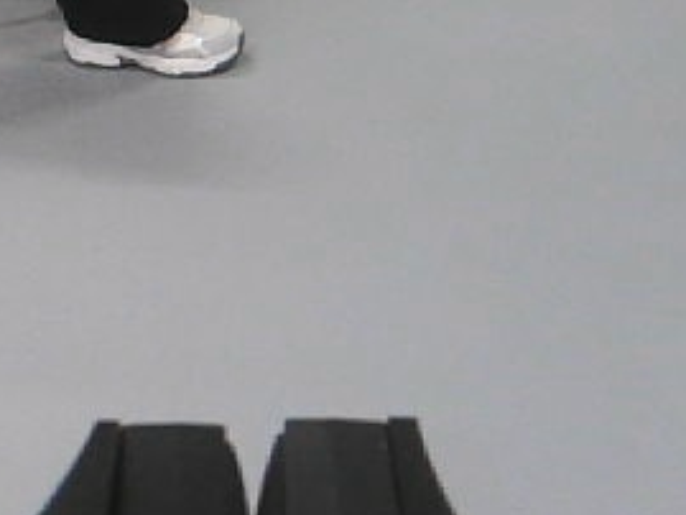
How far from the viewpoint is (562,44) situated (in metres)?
1.922

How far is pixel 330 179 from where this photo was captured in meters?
1.674

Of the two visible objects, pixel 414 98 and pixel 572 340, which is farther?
pixel 414 98

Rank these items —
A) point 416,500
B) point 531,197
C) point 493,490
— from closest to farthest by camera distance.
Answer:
1. point 416,500
2. point 493,490
3. point 531,197

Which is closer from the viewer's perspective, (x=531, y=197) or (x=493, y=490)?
(x=493, y=490)

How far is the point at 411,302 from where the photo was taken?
1475 millimetres

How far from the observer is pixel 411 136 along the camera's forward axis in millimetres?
1744

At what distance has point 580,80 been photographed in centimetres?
184.0

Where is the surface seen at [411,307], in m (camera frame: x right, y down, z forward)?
(0.079, 0.057, 1.467)

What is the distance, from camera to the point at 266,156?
1.719 m

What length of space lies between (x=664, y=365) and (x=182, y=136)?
74.6cm

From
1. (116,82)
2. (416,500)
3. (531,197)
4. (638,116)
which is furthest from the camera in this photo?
(116,82)

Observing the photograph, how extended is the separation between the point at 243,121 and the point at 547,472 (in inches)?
29.34

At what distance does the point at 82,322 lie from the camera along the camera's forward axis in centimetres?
146.6

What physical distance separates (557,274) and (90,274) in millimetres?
562

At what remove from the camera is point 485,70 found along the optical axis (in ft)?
6.141

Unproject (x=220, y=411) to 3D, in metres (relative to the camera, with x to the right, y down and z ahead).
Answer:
(-0.130, 0.163, 1.337)

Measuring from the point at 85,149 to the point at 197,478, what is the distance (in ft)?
5.395

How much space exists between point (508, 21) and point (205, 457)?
73.78 inches

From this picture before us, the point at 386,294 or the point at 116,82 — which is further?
the point at 116,82

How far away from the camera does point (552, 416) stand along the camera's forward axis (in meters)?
1.327

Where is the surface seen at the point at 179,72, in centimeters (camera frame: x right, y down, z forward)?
(-24.9, -28.3, 189.9)

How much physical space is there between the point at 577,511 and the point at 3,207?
33.39 inches
